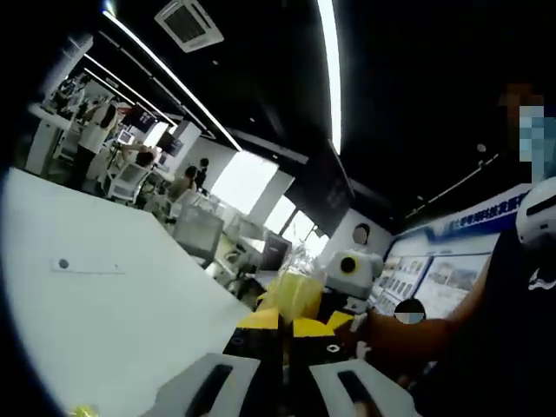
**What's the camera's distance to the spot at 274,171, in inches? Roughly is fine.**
179 inches or so.

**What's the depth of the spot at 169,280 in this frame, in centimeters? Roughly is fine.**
That's 56 centimeters.

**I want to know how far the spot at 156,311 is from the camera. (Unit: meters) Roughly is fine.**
0.38 meters, roughly.

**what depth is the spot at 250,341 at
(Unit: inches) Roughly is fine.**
Roughly 3 inches from the viewpoint.

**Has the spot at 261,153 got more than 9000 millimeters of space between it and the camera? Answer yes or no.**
No.

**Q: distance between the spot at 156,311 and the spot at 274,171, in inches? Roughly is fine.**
Close to 175 inches.

